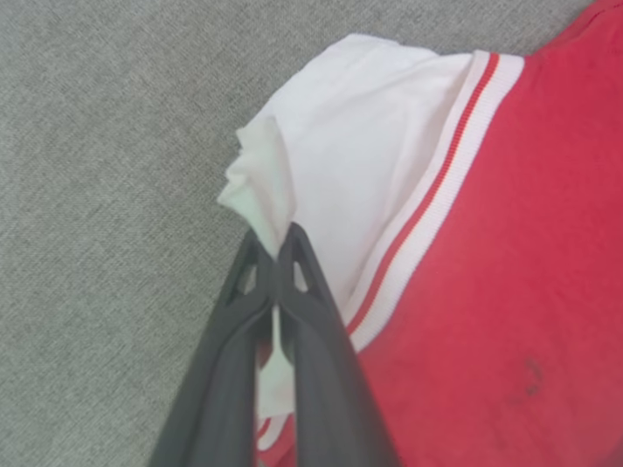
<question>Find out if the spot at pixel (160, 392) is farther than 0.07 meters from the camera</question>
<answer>Yes</answer>
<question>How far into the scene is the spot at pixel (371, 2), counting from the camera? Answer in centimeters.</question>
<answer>Approx. 16.4 centimeters</answer>
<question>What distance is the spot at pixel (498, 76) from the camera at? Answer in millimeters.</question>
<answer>Approx. 164 millimeters</answer>
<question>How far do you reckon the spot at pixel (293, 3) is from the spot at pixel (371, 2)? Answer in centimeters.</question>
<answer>Approx. 3.1 centimeters</answer>
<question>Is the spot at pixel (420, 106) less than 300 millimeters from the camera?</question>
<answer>Yes</answer>
